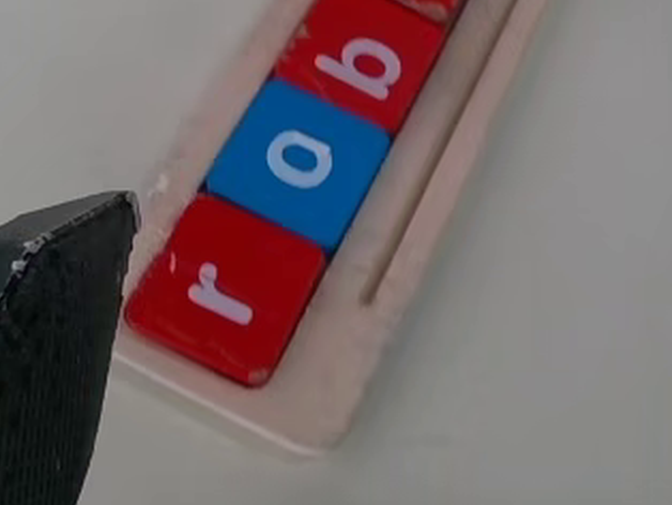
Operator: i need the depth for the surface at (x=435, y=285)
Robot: Maybe 0.190 m.
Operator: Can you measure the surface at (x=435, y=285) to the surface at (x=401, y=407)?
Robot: I get 0.028 m.
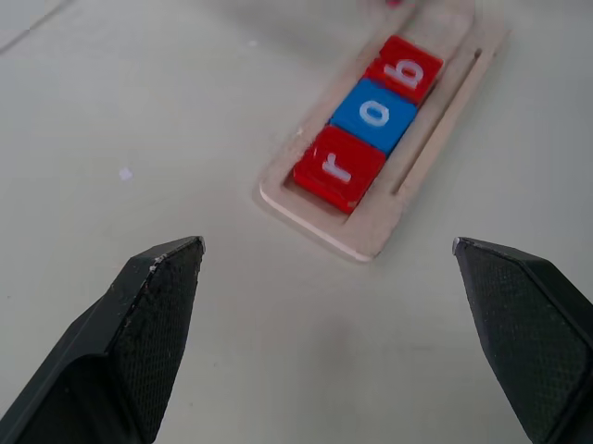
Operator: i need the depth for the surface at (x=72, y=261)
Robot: Maybe 0.143 m.
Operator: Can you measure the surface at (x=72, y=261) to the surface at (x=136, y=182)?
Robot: I get 0.041 m.
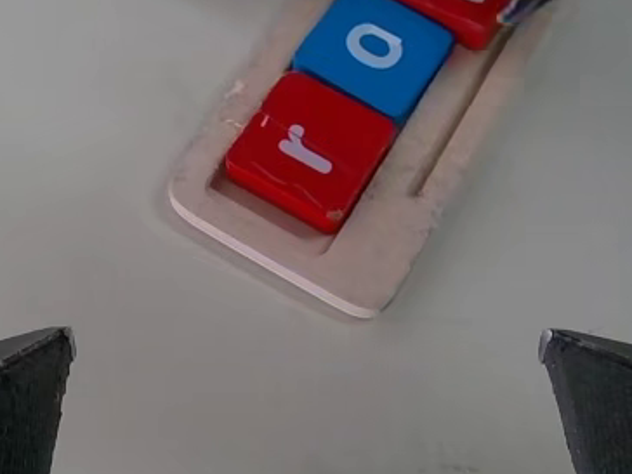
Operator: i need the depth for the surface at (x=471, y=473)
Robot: Maybe 0.144 m.
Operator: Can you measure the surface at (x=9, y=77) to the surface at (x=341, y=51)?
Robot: I get 0.084 m.
